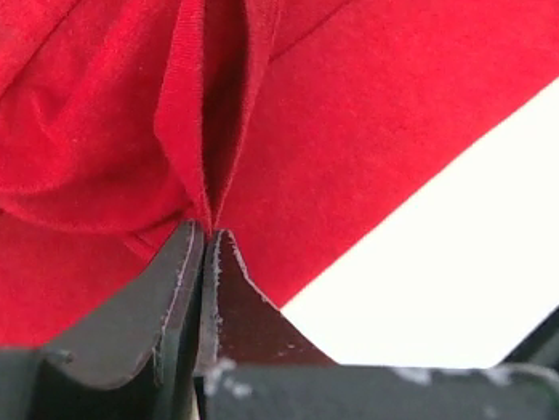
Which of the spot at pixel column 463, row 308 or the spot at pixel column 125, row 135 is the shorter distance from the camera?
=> The spot at pixel column 125, row 135.
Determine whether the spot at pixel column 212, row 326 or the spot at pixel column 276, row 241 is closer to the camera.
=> The spot at pixel column 212, row 326.
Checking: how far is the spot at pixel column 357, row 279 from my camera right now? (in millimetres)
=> 248 millimeters.
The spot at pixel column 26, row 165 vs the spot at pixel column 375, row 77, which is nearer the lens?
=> The spot at pixel column 26, row 165.
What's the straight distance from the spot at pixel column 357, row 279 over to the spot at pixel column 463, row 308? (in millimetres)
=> 52 millimeters.
